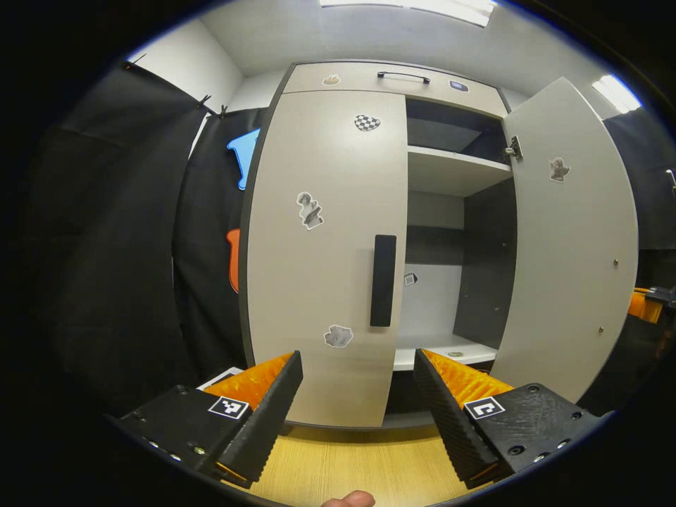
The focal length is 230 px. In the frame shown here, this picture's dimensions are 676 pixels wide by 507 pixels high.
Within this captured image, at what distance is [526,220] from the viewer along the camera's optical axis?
0.982 feet

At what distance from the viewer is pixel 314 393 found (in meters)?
0.353

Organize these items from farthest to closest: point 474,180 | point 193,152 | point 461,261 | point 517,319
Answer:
point 193,152
point 461,261
point 474,180
point 517,319

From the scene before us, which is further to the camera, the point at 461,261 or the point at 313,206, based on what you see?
the point at 461,261

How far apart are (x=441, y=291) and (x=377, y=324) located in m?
0.407

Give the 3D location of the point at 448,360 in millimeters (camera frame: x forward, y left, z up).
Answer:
(114, -68, -77)

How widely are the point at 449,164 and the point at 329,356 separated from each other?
46.2 centimetres

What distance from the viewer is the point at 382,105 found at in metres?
0.329

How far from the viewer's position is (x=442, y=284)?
62.2 centimetres

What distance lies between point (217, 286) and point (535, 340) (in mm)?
962

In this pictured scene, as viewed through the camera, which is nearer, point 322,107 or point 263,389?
point 263,389

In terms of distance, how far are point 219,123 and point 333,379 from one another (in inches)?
46.55

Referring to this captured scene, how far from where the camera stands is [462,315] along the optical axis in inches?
22.74

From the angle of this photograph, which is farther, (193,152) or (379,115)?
(193,152)

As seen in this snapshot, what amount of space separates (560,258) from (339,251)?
35.1cm

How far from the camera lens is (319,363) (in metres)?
0.348

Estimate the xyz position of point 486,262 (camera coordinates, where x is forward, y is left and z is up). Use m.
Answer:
(0.468, -0.366, -0.024)

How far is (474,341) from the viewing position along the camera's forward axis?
1.571 ft

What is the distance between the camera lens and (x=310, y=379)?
35.1cm

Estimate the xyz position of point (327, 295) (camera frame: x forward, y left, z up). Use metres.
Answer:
(0.340, 0.017, -0.073)

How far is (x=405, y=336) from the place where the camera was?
2.058 feet

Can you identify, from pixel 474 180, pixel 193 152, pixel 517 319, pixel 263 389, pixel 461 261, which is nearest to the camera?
pixel 263 389

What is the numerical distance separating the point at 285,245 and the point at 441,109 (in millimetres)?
457
